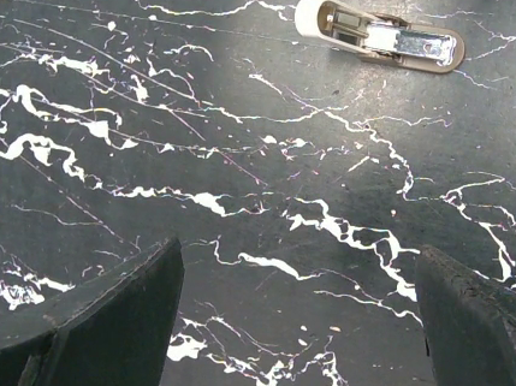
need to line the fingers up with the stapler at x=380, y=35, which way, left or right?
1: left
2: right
2
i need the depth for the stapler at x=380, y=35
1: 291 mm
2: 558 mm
1
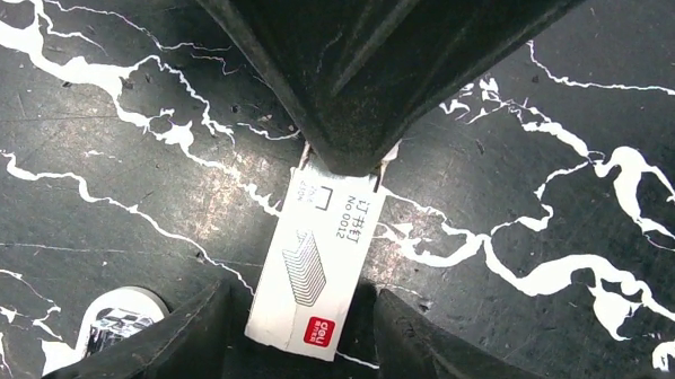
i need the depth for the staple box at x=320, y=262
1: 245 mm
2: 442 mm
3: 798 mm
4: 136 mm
4
